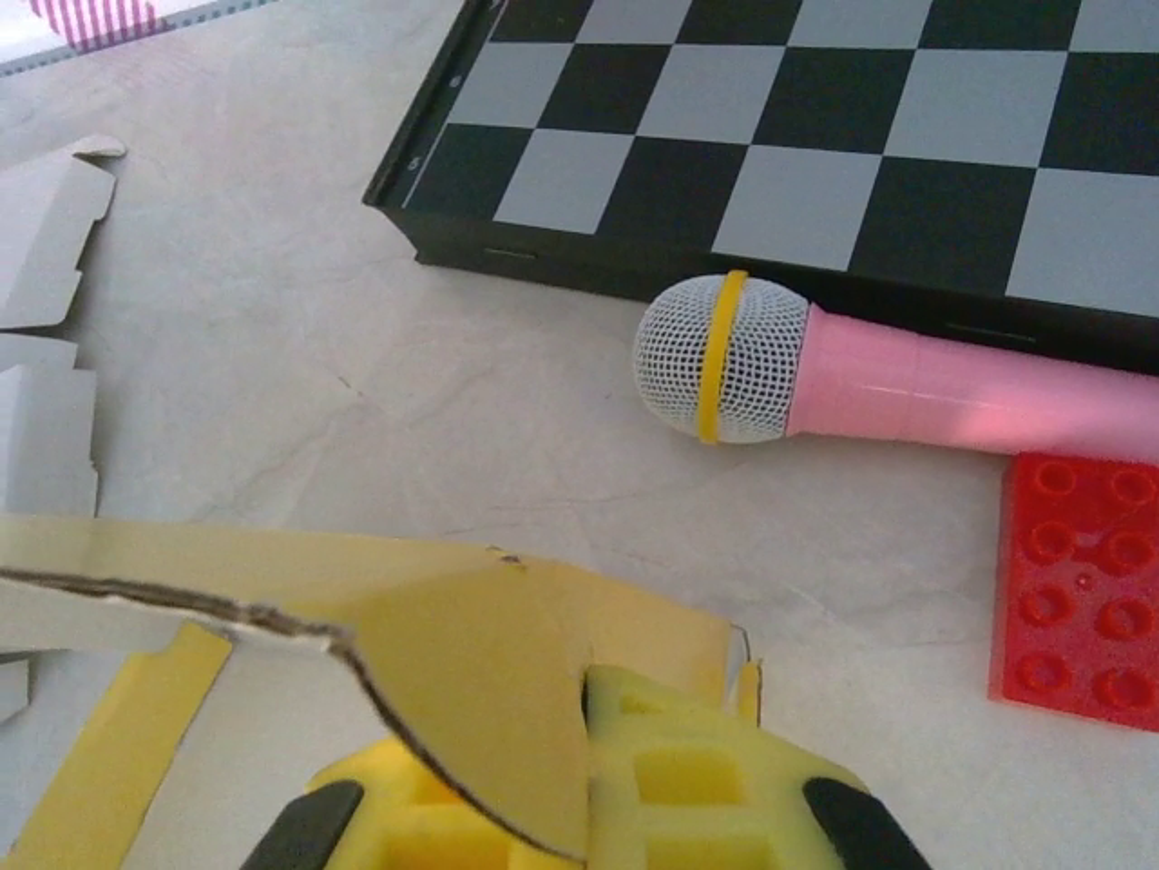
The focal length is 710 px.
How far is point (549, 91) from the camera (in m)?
0.260
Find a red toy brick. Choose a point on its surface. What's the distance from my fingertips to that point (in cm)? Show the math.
Where the fingertips would meet: pixel (582, 706), depth ≈ 9.3 cm
Red toy brick: pixel (1078, 589), depth ≈ 17.2 cm
Ahead = object depth − fingertip depth = 17.2 − 9.3 = 7.9 cm
Right of the fingertips ≈ 12.2 cm
Down from the fingertips ≈ 0.2 cm
Total distance = √(ahead² + right² + down²) = √(7.9² + 12.2² + 0.2²) = 14.5 cm
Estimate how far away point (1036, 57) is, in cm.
20.1
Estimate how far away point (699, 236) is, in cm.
21.7
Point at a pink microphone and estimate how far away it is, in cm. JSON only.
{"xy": [852, 372], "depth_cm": 19.0}
